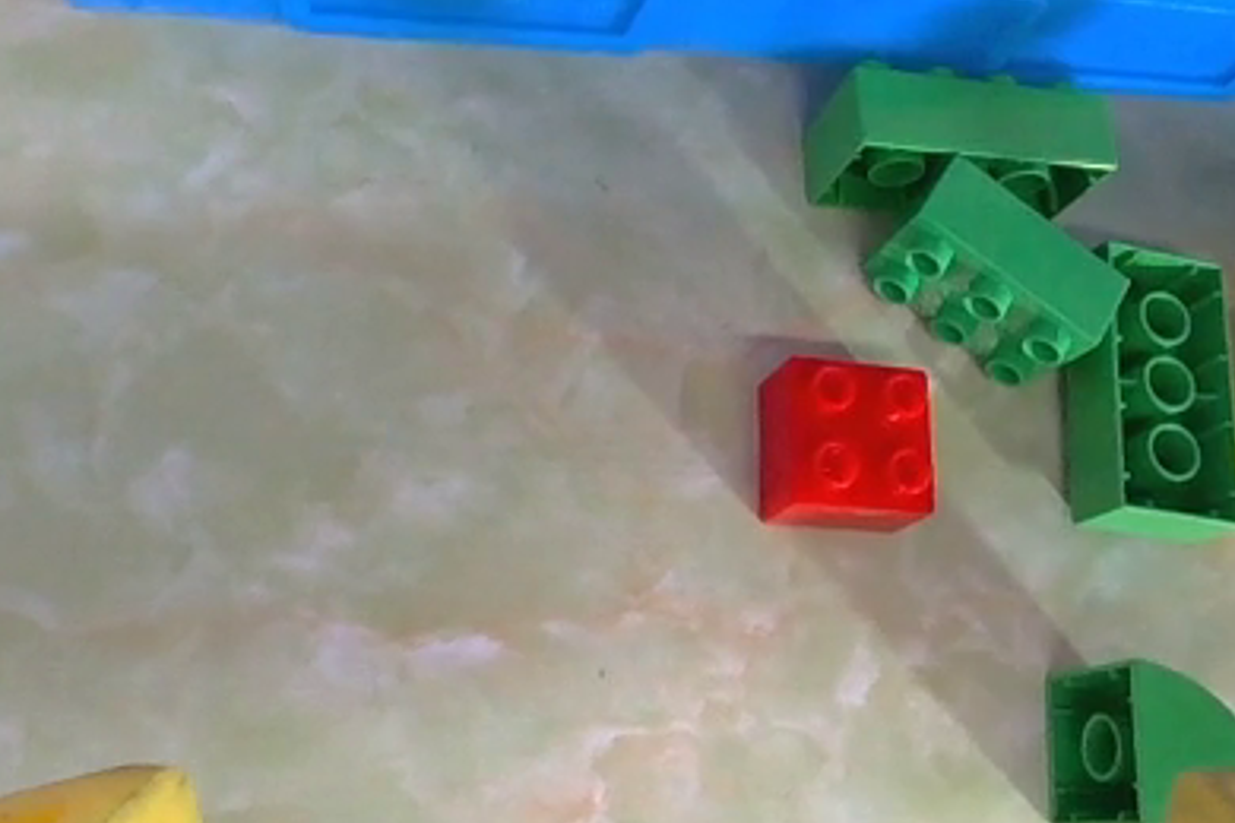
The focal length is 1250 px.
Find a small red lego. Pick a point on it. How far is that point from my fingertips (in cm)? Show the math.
Where the fingertips would meet: at (679, 755), depth: about 9.5 cm
Small red lego: at (843, 428), depth: about 25.4 cm
Ahead = object depth - fingertip depth = 25.4 - 9.5 = 15.9 cm
Right of the fingertips: about 3.5 cm
Down from the fingertips: about -1.7 cm
Total distance = sqrt(ahead^2 + right^2 + down^2) = sqrt(15.9^2 + 3.5^2 + (-1.7)^2) = 16.4 cm
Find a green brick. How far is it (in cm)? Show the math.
Location: (1154, 432)
Edge pixels: (1144, 249), (1157, 537)
Size in the image = sqrt((1157 - 1144)^2 + (537 - 249)^2) = 288 px
True size: about 6.7 cm
Depth = focal length * true size / size in the image = 1250 * 6.7 / 288 = 29.1 cm
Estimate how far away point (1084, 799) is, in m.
0.259
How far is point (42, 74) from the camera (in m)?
0.254
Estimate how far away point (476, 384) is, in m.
0.258
